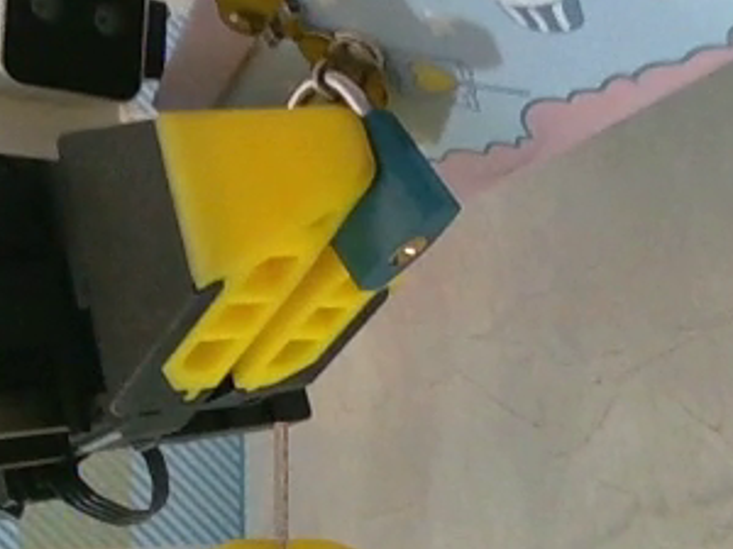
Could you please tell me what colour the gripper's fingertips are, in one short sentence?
The gripper's fingertips are yellow.
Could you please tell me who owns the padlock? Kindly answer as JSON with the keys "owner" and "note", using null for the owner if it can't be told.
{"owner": null, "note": "The photo does not show who owns the padlock."}
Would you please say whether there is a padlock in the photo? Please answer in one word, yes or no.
Yes
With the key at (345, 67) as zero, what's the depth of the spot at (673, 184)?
Approx. 0.075m.
